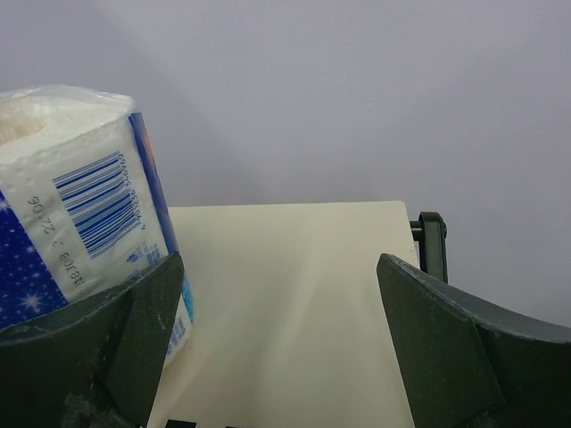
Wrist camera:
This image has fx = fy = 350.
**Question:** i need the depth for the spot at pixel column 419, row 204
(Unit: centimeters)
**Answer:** around 38.3 centimeters

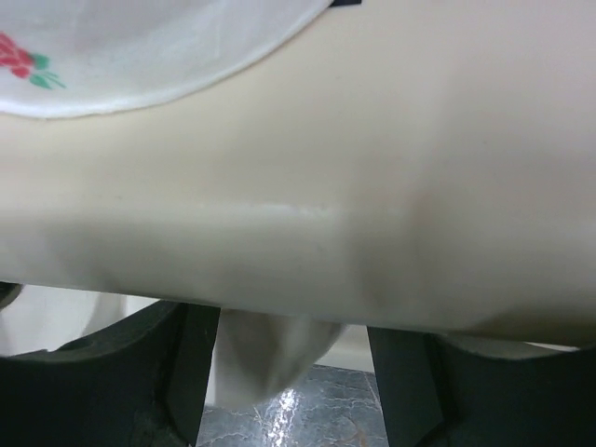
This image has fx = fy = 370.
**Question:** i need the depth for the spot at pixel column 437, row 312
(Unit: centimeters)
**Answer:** around 6.5 centimeters

